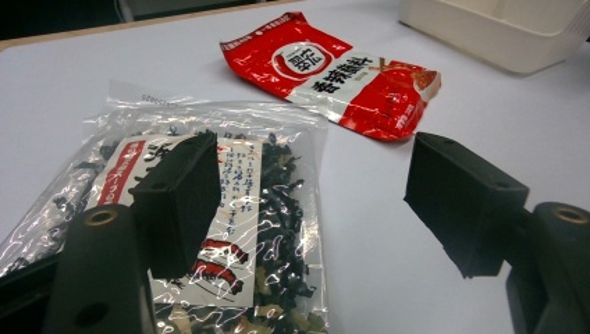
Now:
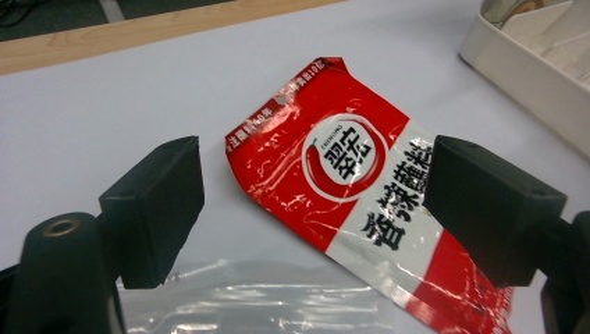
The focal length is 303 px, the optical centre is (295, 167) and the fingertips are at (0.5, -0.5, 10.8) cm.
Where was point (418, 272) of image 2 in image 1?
[346, 100]
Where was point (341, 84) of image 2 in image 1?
[302, 28]
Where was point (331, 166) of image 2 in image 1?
[293, 65]
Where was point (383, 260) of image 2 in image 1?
[323, 99]
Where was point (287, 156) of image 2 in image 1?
[262, 58]
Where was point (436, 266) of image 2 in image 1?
[359, 97]
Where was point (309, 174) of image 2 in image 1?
[277, 67]
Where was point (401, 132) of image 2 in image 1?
[345, 52]
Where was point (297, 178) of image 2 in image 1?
[268, 68]
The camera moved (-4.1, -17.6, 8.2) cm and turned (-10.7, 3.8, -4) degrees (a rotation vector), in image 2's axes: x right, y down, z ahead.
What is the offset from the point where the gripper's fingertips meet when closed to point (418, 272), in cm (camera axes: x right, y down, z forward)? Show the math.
In image 1: (346, 100)
Lens distortion: small
With the camera's turn undone = (346, 100) rotated by (10.7, -3.8, 4) degrees = (335, 42)
Parallax in y = 42 - 272 = -230 px
Pixels from centre = 42 - 167 = -125 px
Depth = (focal length × move down - pixels from centre × move ahead) / parallax = (303 × (-17.6) - (-125) × 8.2) / (-230) = (-5332.8 - (-1025)) / (-230) = -4307.8 / (-230) = 18.7 cm
Right of the camera = (x - centre x) × depth / focal length = (418 - 295) × 18.7 / 303 = 7.6 cm
Down from the camera = (y - centre y) × depth / focal length = (272 - 167) × 18.7 / 303 = 6.5 cm
Offset = (right, down, depth) - fingertips = (7.6, 6.5, 18.7) - (0.5, -0.5, 10.8) = (7.1, 7.0, 7.9) cm
Between the fingers? no
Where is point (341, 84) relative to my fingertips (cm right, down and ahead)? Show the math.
In image 1: (302, 28)
Lens distortion: small
With the camera's turn undone = (302, 28) rotated by (10.7, -3.8, 4) degrees = (294, -48)
Parallax in y = -48 - 84 = -132 px
Pixels from centre = -48 - 167 = -215 px
Depth = (focal length × move down - pixels from centre × move ahead) / parallax = (303 × (-17.6) - (-215) × 8.2) / (-132) = (-5332.8 - (-1763)) / (-132) = -3569.8 / (-132) = 27.0 cm
Right of the camera = (x - centre x) × depth / focal length = (341 - 295) × 27.0 / 303 = 4.1 cm
Down from the camera = (y - centre y) × depth / focal length = (84 - 167) × 27.0 / 303 = -7.4 cm
Offset = (right, down, depth) - fingertips = (4.1, -7.4, 27.0) - (0.5, -0.5, 10.8) = (3.6, -6.9, 16.2) cm
Between the fingers? no
